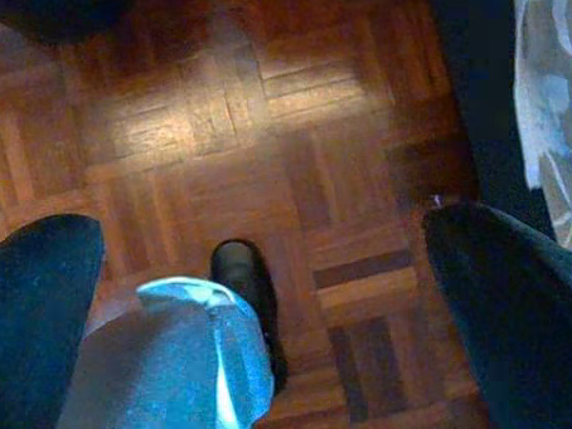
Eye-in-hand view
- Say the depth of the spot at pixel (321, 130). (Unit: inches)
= 24.8
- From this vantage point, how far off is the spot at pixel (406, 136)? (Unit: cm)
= 62.6
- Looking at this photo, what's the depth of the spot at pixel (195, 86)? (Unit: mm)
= 629
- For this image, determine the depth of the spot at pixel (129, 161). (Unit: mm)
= 642
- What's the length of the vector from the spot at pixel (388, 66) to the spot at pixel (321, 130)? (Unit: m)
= 0.112
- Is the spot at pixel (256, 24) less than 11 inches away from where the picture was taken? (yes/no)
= No.
